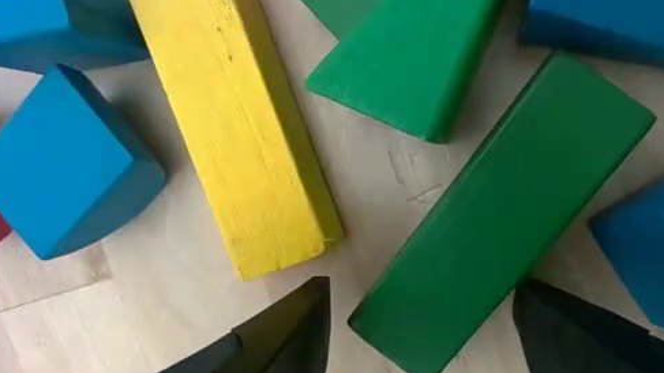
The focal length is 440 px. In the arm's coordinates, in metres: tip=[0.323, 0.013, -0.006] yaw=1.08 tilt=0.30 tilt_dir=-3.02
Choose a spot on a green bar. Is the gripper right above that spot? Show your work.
Green bar: at (501, 217)
Spot straight below the gripper: (428, 302)
Gap right in the picture ≈ 0.016 m
Gap up in the picture ≈ 0.023 m
Picture right, in the arm's axes = (cos(yaw), sin(yaw)) = (cos(1.08), sin(1.08)) = (0.471, 0.882)
Picture up, in the arm's axes = (-sin(yaw), cos(yaw)) = (-0.882, 0.471)
Move = gap right · picture right + gap up · picture up = 0.016 · (0.471, 0.882) + 0.023 · (-0.882, 0.471) = (-0.013, 0.025) m
New position = tip + move = (0.323, 0.013) + (-0.013, 0.025) = (0.310, 0.038) m
Distance to move = √((-0.013)² + 0.025²) = 0.028 m
Lined up (within 0.02 m)? 0.028 ≥ 0.02, so no
